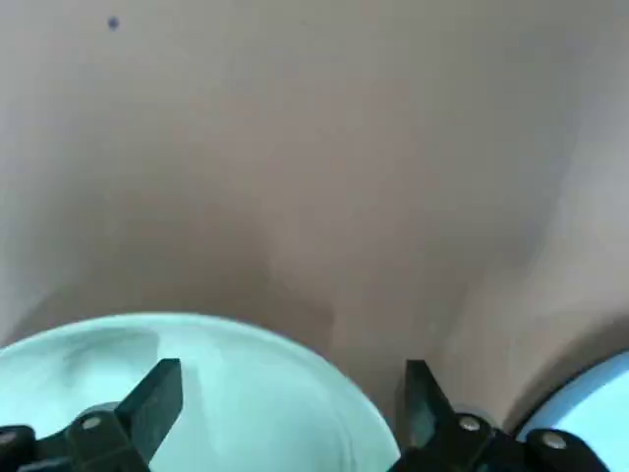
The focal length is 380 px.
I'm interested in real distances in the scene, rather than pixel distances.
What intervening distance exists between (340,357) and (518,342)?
87 mm

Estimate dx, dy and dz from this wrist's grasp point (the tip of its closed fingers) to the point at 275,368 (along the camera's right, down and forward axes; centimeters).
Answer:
(-0.8, 0.2, 0.1)

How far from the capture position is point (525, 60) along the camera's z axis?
0.481 feet

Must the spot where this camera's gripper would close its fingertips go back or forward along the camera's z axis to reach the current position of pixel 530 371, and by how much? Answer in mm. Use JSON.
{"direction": "forward", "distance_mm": 31}

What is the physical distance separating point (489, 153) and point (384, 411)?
0.12 meters

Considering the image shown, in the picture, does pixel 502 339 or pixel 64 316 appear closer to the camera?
pixel 64 316

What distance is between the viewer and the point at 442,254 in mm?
163

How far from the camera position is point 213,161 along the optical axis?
0.14 m

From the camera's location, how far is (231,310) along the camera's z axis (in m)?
0.16

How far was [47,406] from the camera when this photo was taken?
0.15 meters

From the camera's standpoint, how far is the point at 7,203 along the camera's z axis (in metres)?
0.13

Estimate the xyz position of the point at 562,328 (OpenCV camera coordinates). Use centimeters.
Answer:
(11.9, 4.2, 18.3)

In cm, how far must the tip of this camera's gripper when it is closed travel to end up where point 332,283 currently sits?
3.6

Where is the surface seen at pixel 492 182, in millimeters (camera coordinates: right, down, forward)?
(73, -25, 158)

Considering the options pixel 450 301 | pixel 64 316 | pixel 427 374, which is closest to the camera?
pixel 427 374

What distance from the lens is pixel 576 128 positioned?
0.16 m

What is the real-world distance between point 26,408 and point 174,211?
9.8 cm

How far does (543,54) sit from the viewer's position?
0.482 ft

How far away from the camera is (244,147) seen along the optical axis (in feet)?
0.46

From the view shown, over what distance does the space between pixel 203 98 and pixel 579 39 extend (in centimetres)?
14.6

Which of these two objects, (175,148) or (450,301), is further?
(450,301)

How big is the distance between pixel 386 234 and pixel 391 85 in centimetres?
5.8

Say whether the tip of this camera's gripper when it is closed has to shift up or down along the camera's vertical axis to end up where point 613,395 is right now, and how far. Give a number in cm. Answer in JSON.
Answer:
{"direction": "down", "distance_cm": 2.3}

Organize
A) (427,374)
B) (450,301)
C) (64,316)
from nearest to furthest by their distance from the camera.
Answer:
(427,374) < (64,316) < (450,301)

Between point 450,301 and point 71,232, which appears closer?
point 71,232

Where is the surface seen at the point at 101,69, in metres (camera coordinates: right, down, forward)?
(-0.072, -0.058, 0.126)

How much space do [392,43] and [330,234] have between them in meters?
0.07
